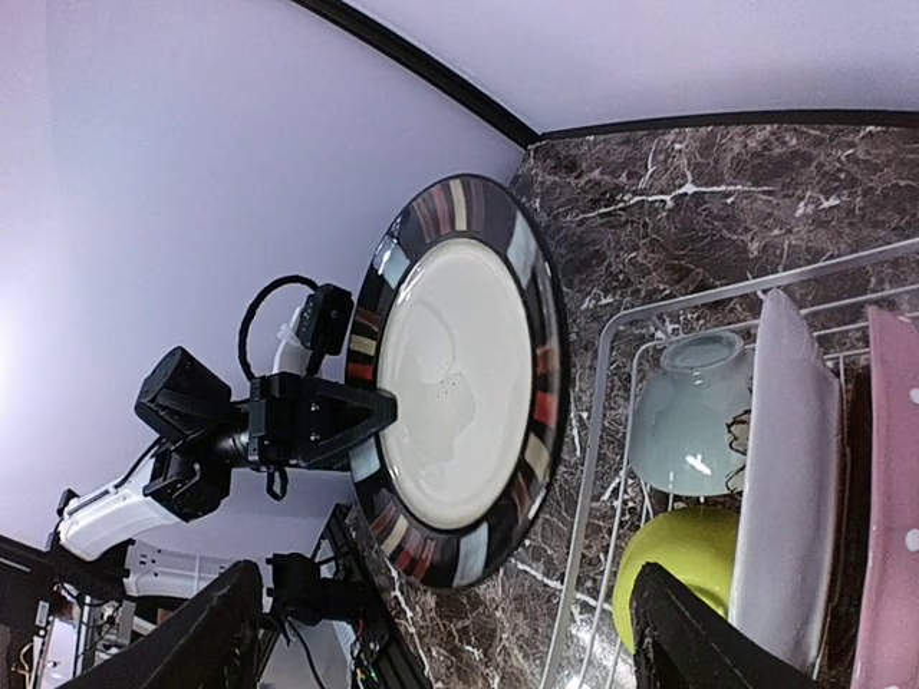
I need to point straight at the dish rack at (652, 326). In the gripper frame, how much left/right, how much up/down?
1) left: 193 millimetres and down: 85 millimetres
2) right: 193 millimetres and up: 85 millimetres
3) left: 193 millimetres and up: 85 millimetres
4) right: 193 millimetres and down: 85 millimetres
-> 4)
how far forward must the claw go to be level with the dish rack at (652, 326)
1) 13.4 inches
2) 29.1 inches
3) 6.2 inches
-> 1)
